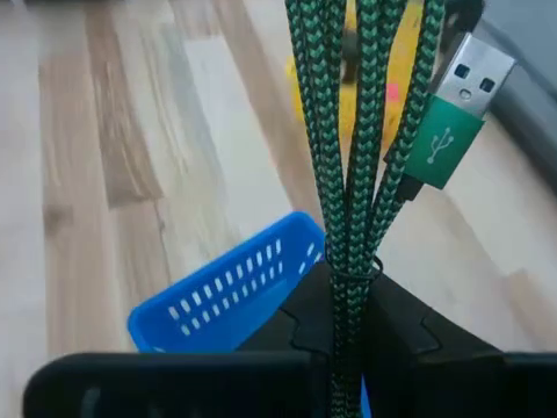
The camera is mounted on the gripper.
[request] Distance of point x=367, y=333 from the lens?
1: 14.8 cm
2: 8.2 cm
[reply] 2
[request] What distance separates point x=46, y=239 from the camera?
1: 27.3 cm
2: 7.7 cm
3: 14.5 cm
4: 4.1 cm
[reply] 1
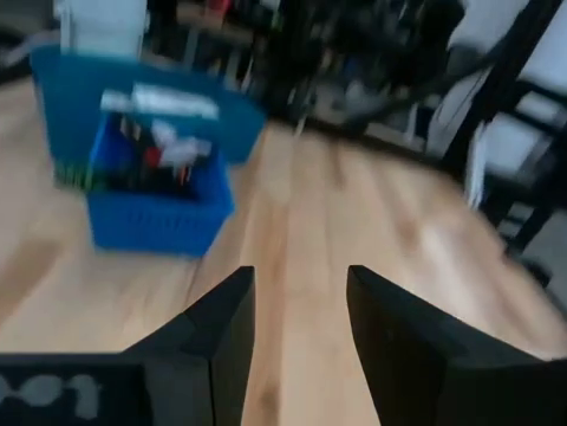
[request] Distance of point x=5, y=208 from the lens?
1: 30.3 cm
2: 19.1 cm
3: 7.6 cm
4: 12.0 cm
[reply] 1
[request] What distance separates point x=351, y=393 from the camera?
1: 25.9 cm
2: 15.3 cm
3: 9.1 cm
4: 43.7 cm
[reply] 1
